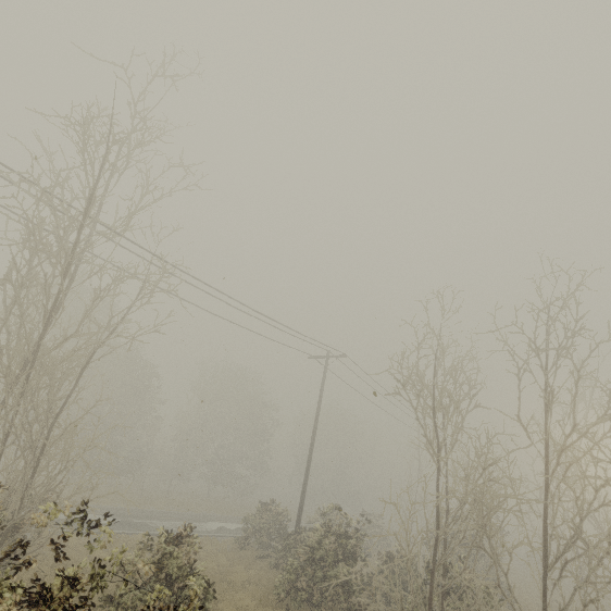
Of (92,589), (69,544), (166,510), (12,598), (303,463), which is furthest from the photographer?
(303,463)

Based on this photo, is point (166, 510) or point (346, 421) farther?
point (346, 421)

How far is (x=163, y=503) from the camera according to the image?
2869cm

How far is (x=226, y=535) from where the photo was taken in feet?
75.2

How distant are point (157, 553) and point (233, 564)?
894 cm

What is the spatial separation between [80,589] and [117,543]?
1322cm

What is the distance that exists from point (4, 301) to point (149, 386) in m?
25.6

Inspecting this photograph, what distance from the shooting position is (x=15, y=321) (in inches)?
508

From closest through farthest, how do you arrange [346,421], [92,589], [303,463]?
[92,589] → [303,463] → [346,421]

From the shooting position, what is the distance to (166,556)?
346 inches

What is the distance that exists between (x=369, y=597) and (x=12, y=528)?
14.4m

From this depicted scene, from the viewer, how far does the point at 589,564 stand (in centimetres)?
682

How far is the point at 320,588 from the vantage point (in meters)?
12.8

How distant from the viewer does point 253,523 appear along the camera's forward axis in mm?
19843

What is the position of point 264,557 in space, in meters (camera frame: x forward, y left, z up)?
(18.65, 2.31, -14.19)

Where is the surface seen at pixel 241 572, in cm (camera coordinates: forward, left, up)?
(1520, 293, -1232)

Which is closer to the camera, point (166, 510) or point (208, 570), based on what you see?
point (208, 570)

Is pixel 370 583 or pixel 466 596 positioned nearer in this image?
pixel 466 596

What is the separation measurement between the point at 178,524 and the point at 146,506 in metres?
7.96
